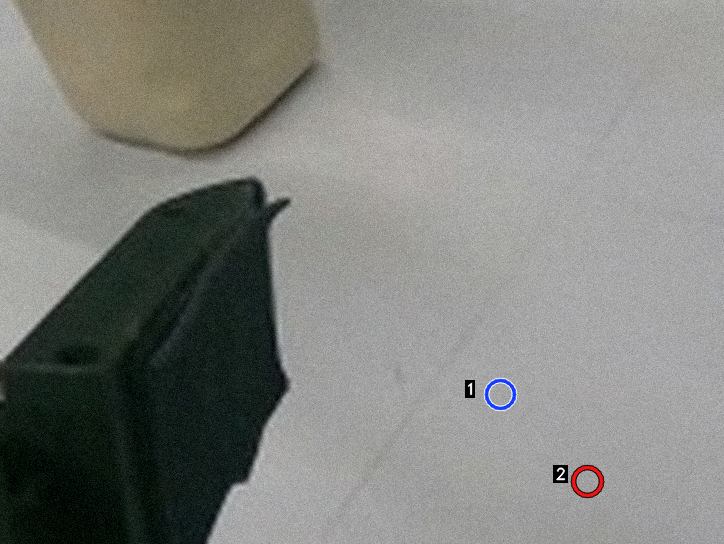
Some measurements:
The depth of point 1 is 26.1 centimetres.
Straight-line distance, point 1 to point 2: 3.6 centimetres.
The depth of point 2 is 23.5 centimetres.
